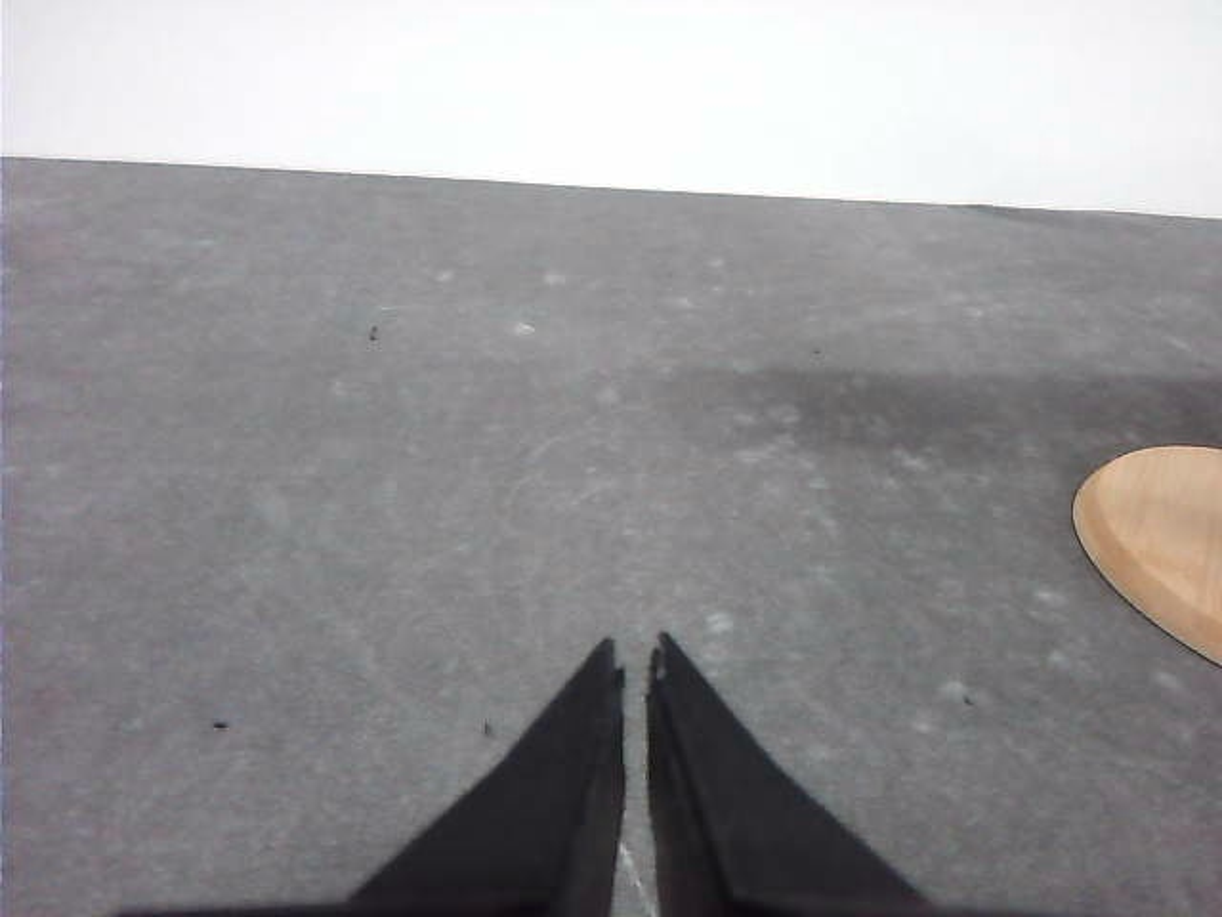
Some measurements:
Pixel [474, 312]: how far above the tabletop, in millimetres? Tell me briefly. Its height is 0 millimetres.
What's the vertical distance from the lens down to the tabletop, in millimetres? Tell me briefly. The camera is at 203 millimetres.
